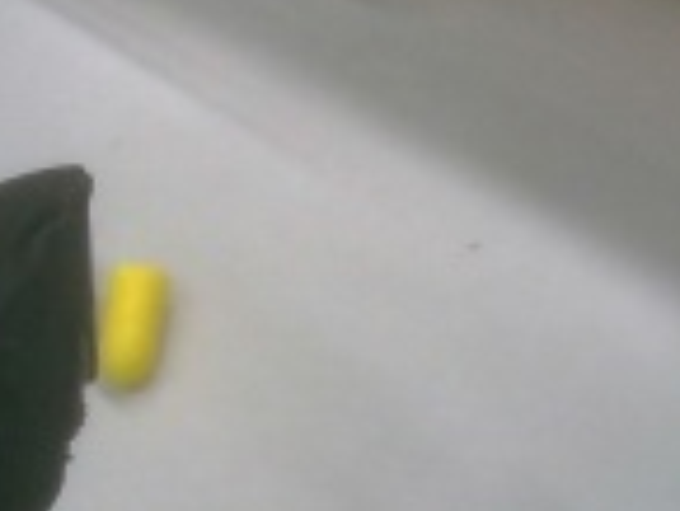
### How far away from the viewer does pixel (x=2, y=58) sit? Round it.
27 cm

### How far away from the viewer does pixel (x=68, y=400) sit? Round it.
9 cm

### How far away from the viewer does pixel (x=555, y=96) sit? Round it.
26 cm

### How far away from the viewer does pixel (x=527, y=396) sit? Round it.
21 cm

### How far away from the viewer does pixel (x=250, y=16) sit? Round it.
28 cm

